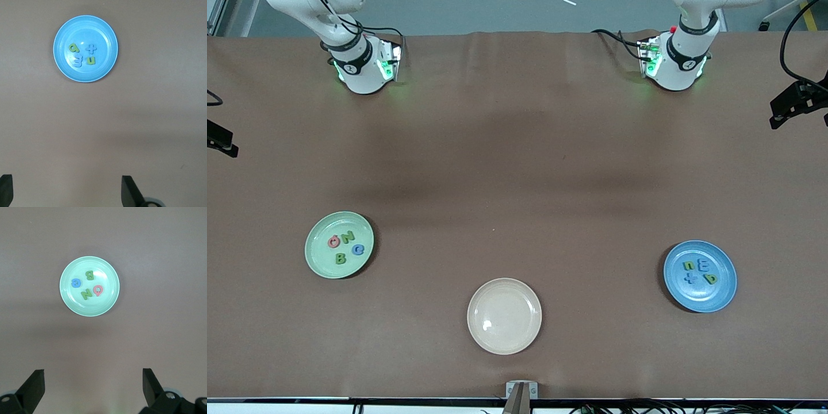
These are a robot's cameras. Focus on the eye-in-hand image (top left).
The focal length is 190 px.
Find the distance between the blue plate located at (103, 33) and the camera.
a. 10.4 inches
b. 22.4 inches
b
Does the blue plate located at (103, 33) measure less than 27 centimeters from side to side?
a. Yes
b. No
a
